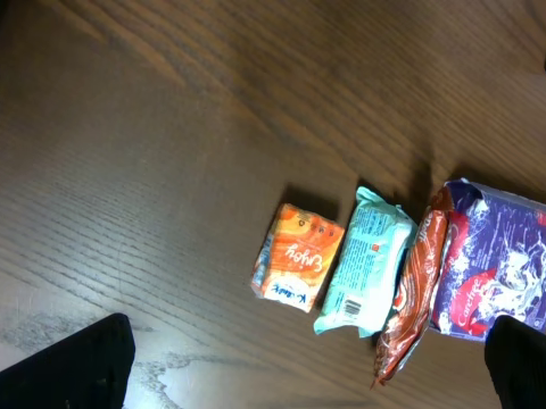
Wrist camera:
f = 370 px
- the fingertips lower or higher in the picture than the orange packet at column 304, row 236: lower
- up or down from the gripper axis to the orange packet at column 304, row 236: down
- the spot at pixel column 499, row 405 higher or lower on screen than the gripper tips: lower
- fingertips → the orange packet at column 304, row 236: 19 cm
